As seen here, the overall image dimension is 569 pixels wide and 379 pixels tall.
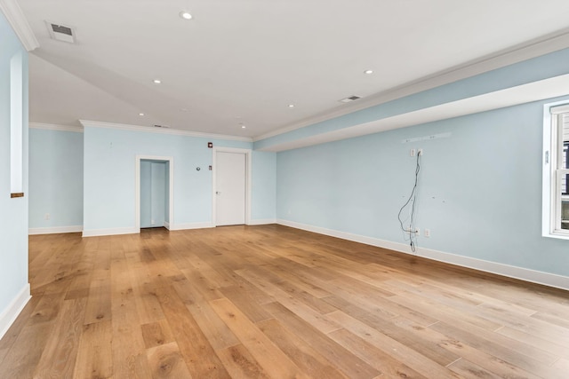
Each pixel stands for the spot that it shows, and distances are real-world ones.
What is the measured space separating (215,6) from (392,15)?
1401mm

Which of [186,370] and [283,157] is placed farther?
[283,157]

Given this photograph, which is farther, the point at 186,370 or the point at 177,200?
the point at 177,200

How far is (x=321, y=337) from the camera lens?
2049 mm

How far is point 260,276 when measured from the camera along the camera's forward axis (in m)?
3.46

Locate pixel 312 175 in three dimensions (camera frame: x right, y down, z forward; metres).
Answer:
(0.71, -0.36, 6.96)

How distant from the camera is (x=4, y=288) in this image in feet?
6.98

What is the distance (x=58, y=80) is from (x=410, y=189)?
5476 millimetres

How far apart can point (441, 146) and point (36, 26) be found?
16.5ft

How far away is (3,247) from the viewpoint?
2.09 m

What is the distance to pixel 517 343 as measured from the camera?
2.00m

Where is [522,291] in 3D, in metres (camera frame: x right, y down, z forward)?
(2.61, 1.12, 3.01)

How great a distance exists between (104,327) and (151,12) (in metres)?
2.54

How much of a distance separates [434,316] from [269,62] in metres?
3.02

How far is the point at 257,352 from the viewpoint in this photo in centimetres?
185

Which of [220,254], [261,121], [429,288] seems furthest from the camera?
[261,121]

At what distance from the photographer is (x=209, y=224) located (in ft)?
24.5

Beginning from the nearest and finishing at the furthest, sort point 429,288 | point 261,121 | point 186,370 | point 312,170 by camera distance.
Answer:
point 186,370
point 429,288
point 261,121
point 312,170

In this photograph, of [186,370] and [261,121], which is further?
[261,121]

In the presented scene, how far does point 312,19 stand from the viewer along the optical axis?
2.26m

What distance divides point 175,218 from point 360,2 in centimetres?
635

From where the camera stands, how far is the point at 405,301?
2.74 metres

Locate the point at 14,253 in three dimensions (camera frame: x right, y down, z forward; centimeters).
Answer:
(-231, 55, 235)
